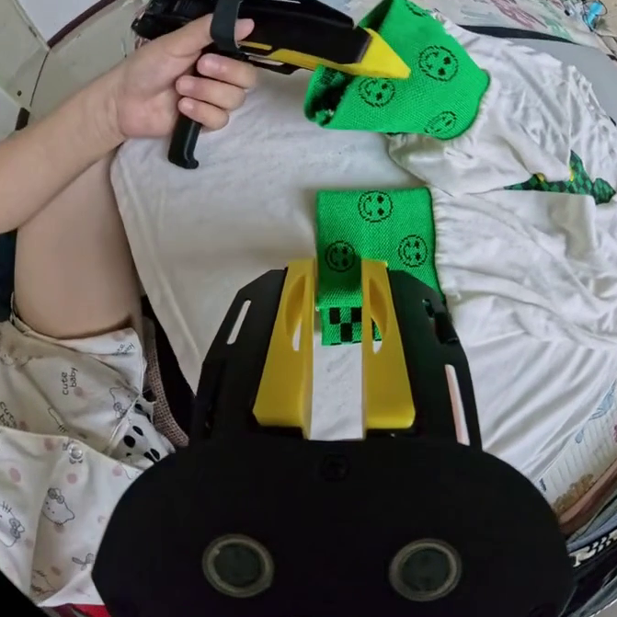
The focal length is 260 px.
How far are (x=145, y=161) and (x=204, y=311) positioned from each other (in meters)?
0.19

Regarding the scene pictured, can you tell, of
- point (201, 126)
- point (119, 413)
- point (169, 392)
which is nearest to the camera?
point (201, 126)

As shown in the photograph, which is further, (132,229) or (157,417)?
(157,417)

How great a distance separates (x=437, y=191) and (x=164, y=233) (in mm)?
283

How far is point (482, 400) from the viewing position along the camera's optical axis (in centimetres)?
22.9

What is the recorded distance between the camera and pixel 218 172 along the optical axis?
0.23 metres

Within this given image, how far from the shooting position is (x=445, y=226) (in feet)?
0.74

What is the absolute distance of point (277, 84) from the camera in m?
0.23

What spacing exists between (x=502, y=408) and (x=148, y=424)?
20.33 inches

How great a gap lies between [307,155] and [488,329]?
25.9 cm

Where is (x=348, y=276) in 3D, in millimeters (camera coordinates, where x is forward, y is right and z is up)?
(212, 34, 27)

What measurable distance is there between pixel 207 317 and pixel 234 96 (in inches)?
8.36

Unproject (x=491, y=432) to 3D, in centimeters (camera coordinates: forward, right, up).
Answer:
(22.8, 19.7, -14.6)

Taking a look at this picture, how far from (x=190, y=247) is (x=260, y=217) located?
74mm

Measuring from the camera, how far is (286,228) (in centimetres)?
23.1

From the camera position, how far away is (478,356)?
0.23 m

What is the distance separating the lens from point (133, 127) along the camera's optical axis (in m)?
0.21

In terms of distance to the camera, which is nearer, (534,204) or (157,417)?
(534,204)

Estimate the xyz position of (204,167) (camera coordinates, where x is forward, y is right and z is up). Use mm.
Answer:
(233, -112, 142)

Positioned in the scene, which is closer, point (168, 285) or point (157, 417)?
point (168, 285)

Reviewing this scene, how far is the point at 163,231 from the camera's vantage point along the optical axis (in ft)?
0.77

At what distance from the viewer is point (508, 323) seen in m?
0.23

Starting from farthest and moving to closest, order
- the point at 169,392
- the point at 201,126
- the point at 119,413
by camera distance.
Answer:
the point at 169,392 → the point at 119,413 → the point at 201,126
